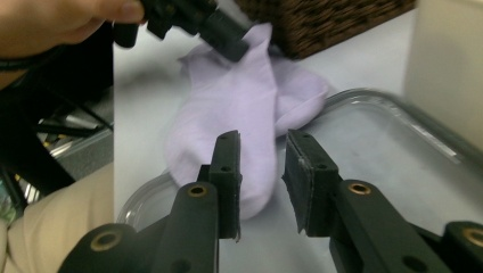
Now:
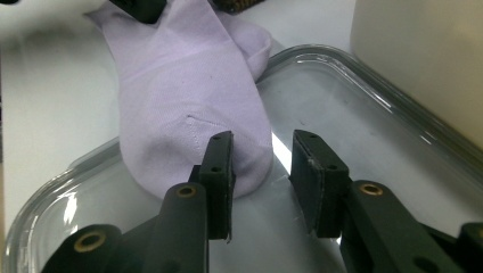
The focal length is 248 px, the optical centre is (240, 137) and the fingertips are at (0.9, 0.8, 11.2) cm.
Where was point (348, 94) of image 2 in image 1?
[400, 132]
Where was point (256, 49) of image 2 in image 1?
[314, 93]
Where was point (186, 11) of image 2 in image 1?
[251, 63]
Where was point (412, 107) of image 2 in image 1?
[464, 146]
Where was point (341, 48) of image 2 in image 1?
[393, 91]
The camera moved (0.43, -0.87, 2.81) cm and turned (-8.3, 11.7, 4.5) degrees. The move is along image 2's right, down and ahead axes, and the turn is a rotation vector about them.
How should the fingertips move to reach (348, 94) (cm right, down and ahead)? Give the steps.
Match in image 1: (400, 132)
Lens distortion: small
Without the rotation = (400, 132) rotated by (8.3, -11.7, -4.5) degrees = (336, 88)
Parallax in x = 336 - 348 = -12 px
Pixels from centre = 336 - 240 = 96 px
Depth = (focal length * move right - pixels from centre * move ahead) / parallax = (248 * 0.43 - 96 * 2.81) / (-12) = (106.64 - 269.76) / (-12) = -163.12 / (-12) = 13.6 cm
Right of the camera = (x - centre x) * depth / focal length = (348 - 240) * 13.6 / 248 = 5.9 cm
Down from the camera = (y - centre y) * depth / focal length = (94 - 137) * 13.6 / 248 = -2.4 cm
Offset = (right, down, depth) - fingertips = (5.9, -2.4, 13.6) - (0.9, 0.8, 11.2) = (5.0, -3.2, 2.4) cm
Between the fingers? no
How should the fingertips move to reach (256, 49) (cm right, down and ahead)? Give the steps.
Match in image 1: (314, 93)
Lens distortion: small
Without the rotation = (314, 93) rotated by (8.3, -11.7, -4.5) degrees = (258, 53)
Parallax in y = 53 - 49 = 4 px, too small to triangulate
Estimated depth: about 14.7 cm
Right of the camera = (x - centre x) * depth / focal length = (256 - 240) * 14.7 / 248 = 0.9 cm
Down from the camera = (y - centre y) * depth / focal length = (49 - 137) * 14.7 / 248 = -5.2 cm
Offset = (right, down, depth) - fingertips = (0.9, -5.2, 14.7) - (0.9, 0.8, 11.2) = (0.0, -6.0, 3.5) cm
Between the fingers? no
